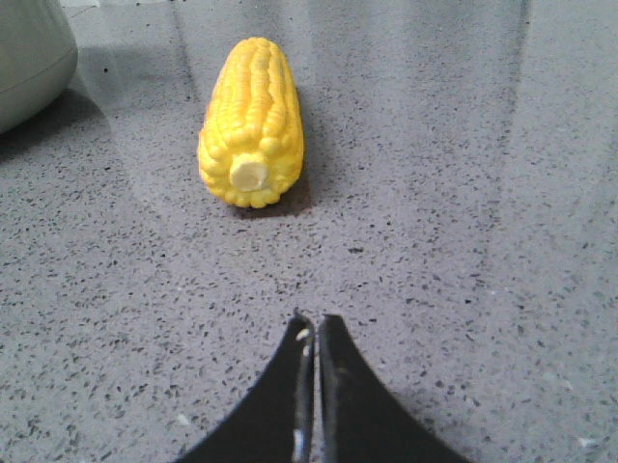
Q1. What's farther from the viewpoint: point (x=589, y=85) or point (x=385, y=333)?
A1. point (x=589, y=85)

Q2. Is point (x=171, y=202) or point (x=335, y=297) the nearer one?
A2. point (x=335, y=297)

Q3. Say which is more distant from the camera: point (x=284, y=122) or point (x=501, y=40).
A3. point (x=501, y=40)

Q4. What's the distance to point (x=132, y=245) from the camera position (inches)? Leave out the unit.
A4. 8.7

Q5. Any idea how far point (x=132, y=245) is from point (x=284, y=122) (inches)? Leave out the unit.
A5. 3.6

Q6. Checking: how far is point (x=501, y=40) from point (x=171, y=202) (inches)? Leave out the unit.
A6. 11.7

